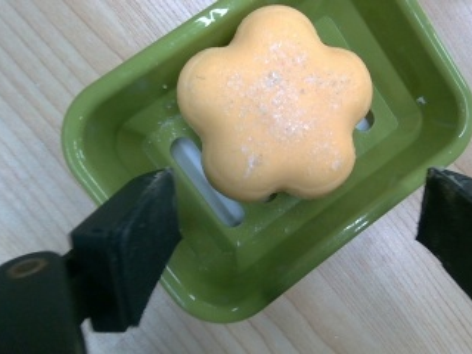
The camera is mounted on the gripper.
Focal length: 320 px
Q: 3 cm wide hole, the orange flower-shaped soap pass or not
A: no
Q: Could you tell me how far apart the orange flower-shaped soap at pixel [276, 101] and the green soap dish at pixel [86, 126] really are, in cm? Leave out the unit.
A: 6.0
